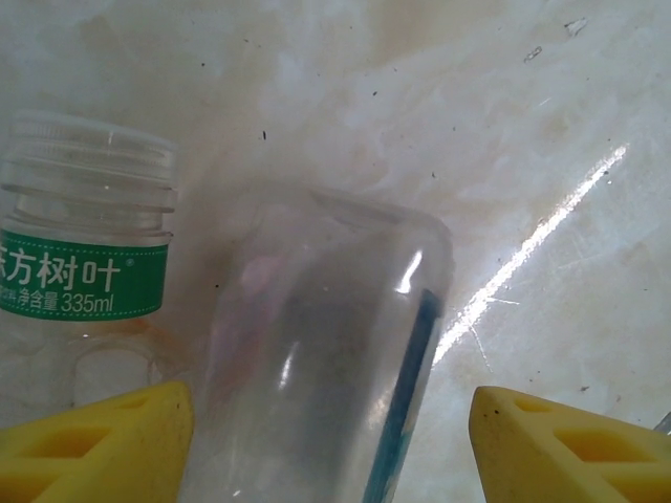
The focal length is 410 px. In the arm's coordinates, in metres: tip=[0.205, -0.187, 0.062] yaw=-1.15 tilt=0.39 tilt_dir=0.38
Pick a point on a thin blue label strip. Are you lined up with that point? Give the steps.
Thin blue label strip: pixel (404, 403)
Where the gripper would land: (329, 348)
Error right in the image ≈ 0.026 m
Error up in the image ≈ -0.020 m
Image right, in the arm's axes = (cos(yaw), sin(yaw)) = (cos(-1.15), sin(-1.15)) = (0.408, -0.913)
Image up, in the arm's axes = (-sin(yaw), cos(yaw)) = (0.913, 0.408)
Move = error right · image right + error up · image up = 0.026 · (0.408, -0.913) + (-0.020) · (0.913, 0.408) = (-0.008, -0.032) m
New position = tip + move = (0.205, -0.187) + (-0.008, -0.032) = (0.197, -0.219) m
Length of the move = √((-0.008)² + (-0.032)²) = 0.033 m
Lined up (within 0.02 m)? 0.033 ≥ 0.02, so no
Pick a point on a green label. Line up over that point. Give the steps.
Green label: pixel (84, 262)
Where the gripper would land: (329, 348)
Error right in the image ≈ -0.058 m
Error up in the image ≈ 0.032 m
Image right, in the arm's axes = (cos(yaw), sin(yaw)) = (cos(-1.15), sin(-1.15)) = (0.408, -0.913)
Image up, in the arm's axes = (-sin(yaw), cos(yaw)) = (0.913, 0.408)
Move = error right · image right + error up · image up = -0.058 · (0.408, -0.913) + 0.032 · (0.913, 0.408) = (0.006, 0.066) m
New position = tip + move = (0.205, -0.187) + (0.006, 0.066) = (0.211, -0.121) m
Length of the move = √(0.006² + 0.066²) = 0.066 m
Lined up already (within 0.02 m)? 0.066 ≥ 0.02, so no
